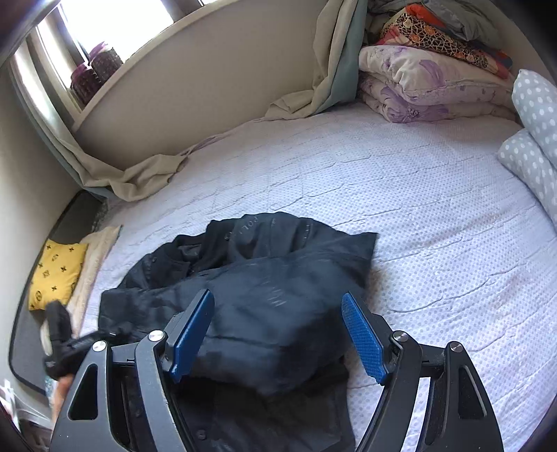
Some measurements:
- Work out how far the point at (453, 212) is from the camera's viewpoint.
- ~23.4 cm
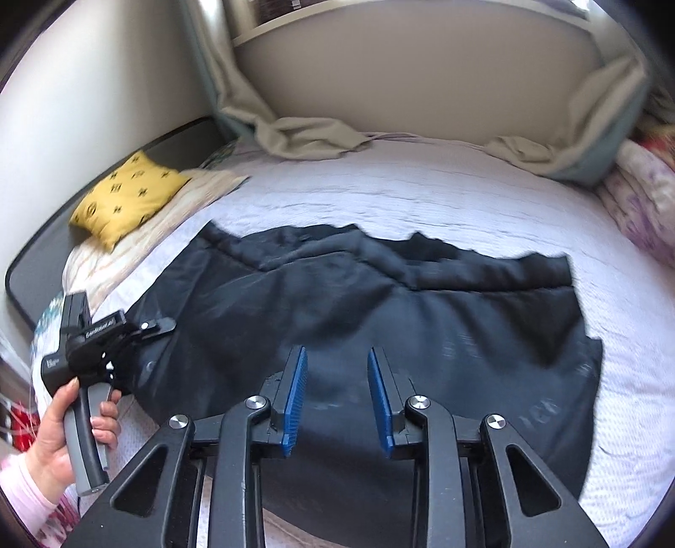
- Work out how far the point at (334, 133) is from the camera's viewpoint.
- ~69.2 cm
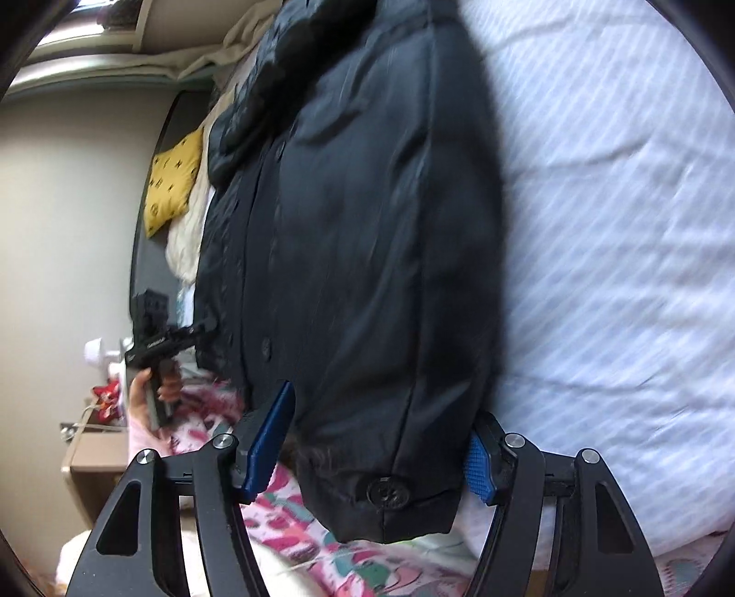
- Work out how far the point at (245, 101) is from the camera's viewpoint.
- ~23.2 cm
